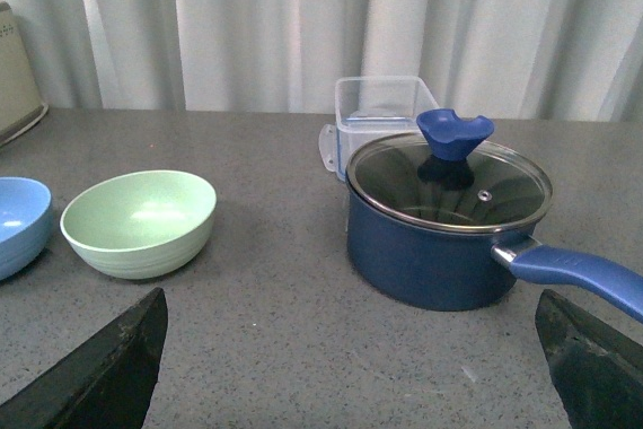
(1) Teleop here, how wide is the green bowl @ x=140, y=221 so I can set the jaws?
A) 128 millimeters
B) 41 millimeters
C) 73 millimeters
Solution: A)
(2) How far is the green bowl @ x=140, y=221 from where the picture was taken?
A) 1620 millimeters
B) 459 millimeters
C) 862 millimeters
Solution: B)
